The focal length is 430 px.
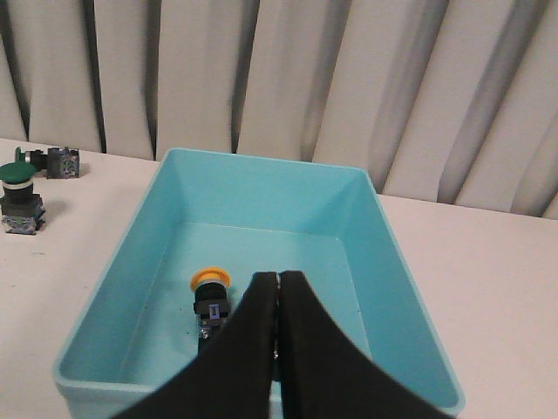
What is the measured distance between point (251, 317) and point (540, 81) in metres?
0.604

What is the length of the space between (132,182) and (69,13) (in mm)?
229

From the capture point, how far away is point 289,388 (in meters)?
0.078

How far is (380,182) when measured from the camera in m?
0.693

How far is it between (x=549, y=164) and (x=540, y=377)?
34.9cm

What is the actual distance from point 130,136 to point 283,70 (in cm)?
25.7

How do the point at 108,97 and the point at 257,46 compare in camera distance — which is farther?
the point at 108,97

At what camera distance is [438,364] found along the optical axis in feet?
0.930

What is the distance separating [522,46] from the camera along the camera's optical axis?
1.839ft

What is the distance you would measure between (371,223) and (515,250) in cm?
27.9

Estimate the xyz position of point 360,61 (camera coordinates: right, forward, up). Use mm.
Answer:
(109, 560, 179)

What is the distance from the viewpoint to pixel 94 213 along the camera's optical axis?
0.543m

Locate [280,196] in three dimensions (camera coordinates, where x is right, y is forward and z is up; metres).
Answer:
(0.005, 0.529, 0.003)

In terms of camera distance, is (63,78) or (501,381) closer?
(501,381)

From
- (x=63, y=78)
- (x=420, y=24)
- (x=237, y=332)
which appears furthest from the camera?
(x=63, y=78)

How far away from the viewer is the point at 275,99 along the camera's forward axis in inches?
23.86

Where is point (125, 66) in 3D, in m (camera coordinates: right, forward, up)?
(-0.205, 0.591, 0.181)

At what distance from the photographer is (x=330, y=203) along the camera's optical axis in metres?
0.534

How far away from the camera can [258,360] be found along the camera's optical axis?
72 mm

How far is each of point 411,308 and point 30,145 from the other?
60.4cm

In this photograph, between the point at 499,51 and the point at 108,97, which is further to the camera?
the point at 108,97

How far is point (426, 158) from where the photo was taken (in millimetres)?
640

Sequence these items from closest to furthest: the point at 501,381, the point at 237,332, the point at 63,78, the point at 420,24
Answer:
the point at 237,332 < the point at 501,381 < the point at 420,24 < the point at 63,78
